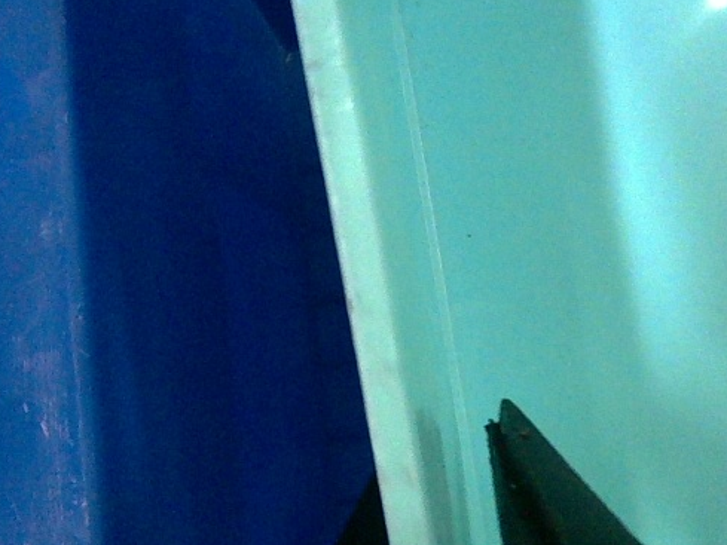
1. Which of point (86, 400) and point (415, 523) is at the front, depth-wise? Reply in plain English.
Of point (86, 400) and point (415, 523), the shallower in depth is point (415, 523).
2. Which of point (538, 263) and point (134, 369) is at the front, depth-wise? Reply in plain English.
Of point (538, 263) and point (134, 369), the shallower in depth is point (134, 369).
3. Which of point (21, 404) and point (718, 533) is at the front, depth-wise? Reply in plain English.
Of point (21, 404) and point (718, 533), the shallower in depth is point (21, 404).
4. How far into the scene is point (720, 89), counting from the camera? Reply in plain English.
From where the picture was taken, point (720, 89) is about 0.137 m away.
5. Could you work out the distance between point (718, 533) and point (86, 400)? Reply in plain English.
The actual distance between point (718, 533) and point (86, 400) is close to 0.146 m.
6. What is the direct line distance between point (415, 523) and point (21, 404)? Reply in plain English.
Taking depth into account, point (415, 523) and point (21, 404) are 0.084 m apart.
